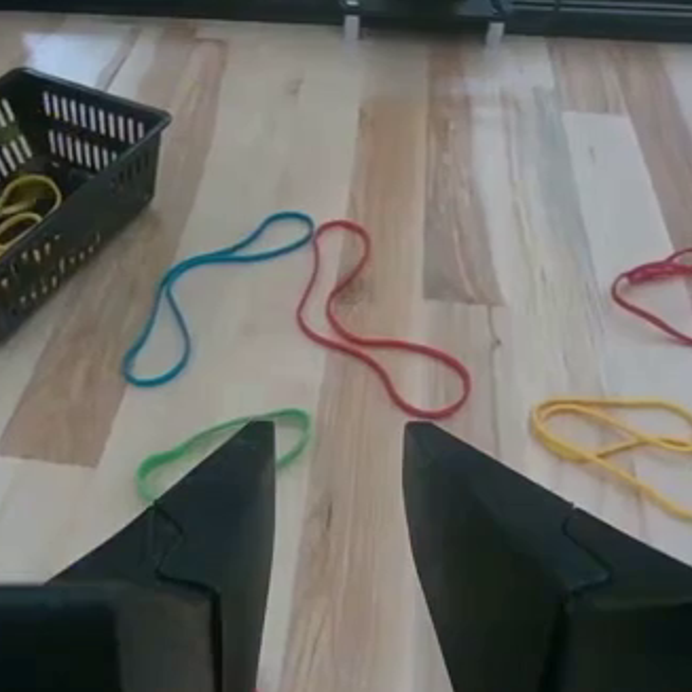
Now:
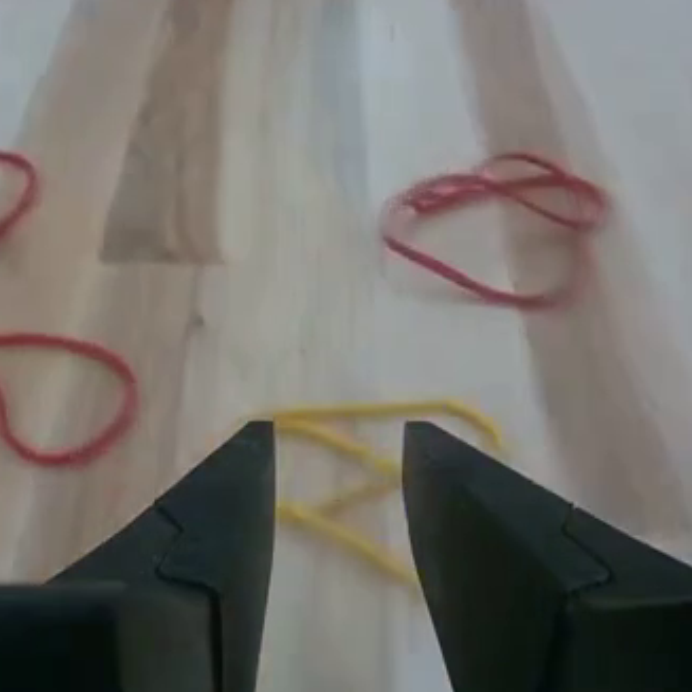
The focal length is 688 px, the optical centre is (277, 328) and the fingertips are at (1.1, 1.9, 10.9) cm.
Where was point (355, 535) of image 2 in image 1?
[621, 471]
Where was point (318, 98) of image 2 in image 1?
[549, 197]
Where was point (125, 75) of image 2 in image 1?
[410, 172]
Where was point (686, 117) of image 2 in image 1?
out of view
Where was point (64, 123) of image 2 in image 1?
[375, 205]
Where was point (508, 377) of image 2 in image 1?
out of view
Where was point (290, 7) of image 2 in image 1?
[516, 127]
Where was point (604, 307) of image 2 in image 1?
out of view
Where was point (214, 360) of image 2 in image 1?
[511, 367]
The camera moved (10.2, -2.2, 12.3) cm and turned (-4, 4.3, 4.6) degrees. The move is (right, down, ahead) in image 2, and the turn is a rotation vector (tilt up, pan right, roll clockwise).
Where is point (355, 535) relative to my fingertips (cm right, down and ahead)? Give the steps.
Same point in image 1: (621, 471)
Lens distortion: small
Corrected for the turn = (621, 471) rotated by (4, -4.3, -4.6) degrees = (563, 393)
Parallax in x = 563 - 355 = 208 px
Pixels from centre = 563 - 277 = 286 px
Depth = (focal length * move right - pixels from centre * move ahead) / parallax = (688 * 10.2 - 286 * 12.3) / 208 = (7017.6 - 3517.8) / 208 = 3499.8 / 208 = 16.8 cm
Right of the camera = (x - centre x) * depth / focal length = (355 - 277) * 16.8 / 688 = 1.9 cm
Down from the camera = (y - centre y) * depth / focal length = (535 - 328) * 16.8 / 688 = 5.1 cm
Offset = (right, down, depth) - fingertips = (1.9, 5.1, 16.8) - (1.1, 1.9, 10.9) = (0.8, 3.2, 5.9) cm
Would the fingertips close on that exact spot? no
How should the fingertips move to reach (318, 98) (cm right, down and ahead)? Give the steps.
Same point in image 1: (549, 197)
Lens distortion: small
Corrected for the turn = (549, 197) rotated by (4, -4.3, -4.6) degrees = (482, 131)
Parallax in x = 482 - 318 = 164 px
Pixels from centre = 482 - 277 = 205 px
Depth = (focal length * move right - pixels from centre * move ahead) / parallax = (688 * 10.2 - 205 * 12.3) / 164 = (7017.6 - 2521.5) / 164 = 4496.1 / 164 = 27.4 cm
Right of the camera = (x - centre x) * depth / focal length = (318 - 277) * 27.4 / 688 = 1.6 cm
Down from the camera = (y - centre y) * depth / focal length = (98 - 328) * 27.4 / 688 = -9.2 cm
Offset = (right, down, depth) - fingertips = (1.6, -9.2, 27.4) - (1.1, 1.9, 10.9) = (0.5, -11.1, 16.5) cm
Would the fingertips close on that exact spot? no
